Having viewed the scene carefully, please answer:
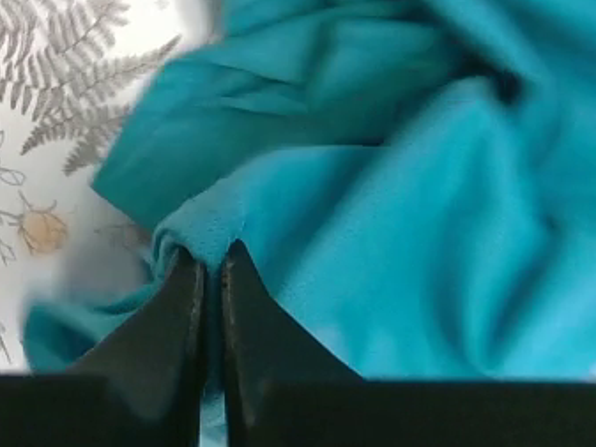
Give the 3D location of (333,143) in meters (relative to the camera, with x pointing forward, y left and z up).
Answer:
(0.272, -0.013, 0.031)

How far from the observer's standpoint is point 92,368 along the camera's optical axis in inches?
3.19

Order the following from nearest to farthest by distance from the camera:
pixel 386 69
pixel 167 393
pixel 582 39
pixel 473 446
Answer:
pixel 473 446 < pixel 167 393 < pixel 582 39 < pixel 386 69

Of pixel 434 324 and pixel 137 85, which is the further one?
pixel 137 85

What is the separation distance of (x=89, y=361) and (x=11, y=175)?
20.9 centimetres

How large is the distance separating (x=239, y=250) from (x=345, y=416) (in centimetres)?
10.7

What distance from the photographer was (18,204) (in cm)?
27.1

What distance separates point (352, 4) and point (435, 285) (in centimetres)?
11.2

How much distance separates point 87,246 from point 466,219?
0.147 meters

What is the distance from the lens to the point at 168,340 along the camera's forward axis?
9.2cm

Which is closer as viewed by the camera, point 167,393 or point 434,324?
point 167,393

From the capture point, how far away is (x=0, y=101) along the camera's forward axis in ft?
0.865

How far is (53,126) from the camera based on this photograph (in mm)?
269

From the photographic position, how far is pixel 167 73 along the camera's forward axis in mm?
271

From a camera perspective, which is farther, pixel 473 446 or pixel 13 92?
pixel 13 92

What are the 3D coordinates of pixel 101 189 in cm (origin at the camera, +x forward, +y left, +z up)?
(27.4, 7.9, 1.3)

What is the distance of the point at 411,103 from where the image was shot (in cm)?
27.1

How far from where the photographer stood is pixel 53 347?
269 mm

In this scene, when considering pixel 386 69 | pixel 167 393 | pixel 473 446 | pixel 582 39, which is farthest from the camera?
pixel 386 69

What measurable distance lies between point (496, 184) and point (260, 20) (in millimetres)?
110

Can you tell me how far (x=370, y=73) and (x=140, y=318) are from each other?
19.2cm

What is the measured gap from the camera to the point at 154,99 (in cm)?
27.2

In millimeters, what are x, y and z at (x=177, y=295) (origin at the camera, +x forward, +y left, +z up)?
(110, 19, -11)
